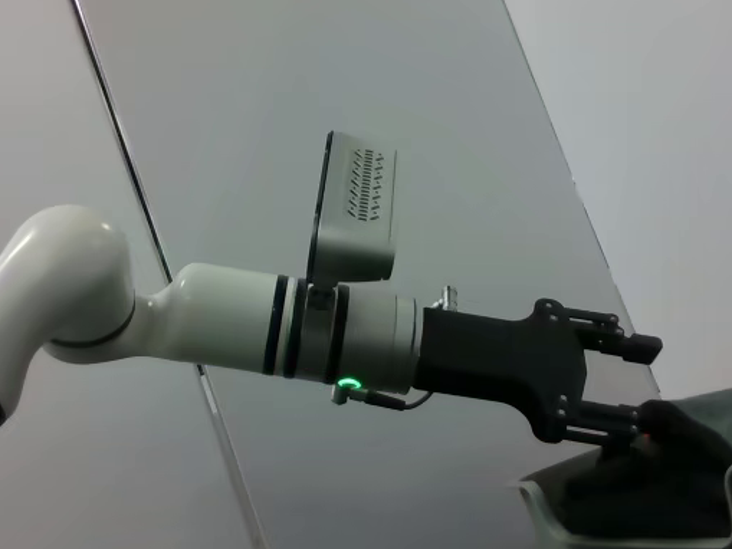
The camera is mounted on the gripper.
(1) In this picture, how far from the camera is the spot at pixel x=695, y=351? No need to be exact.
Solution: 78 cm
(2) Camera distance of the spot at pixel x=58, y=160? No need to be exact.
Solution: 75 cm
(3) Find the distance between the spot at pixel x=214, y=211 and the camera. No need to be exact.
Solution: 77 cm
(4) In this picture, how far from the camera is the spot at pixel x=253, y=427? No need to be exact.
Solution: 73 cm
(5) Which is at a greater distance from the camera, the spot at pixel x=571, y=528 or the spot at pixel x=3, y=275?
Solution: the spot at pixel x=571, y=528
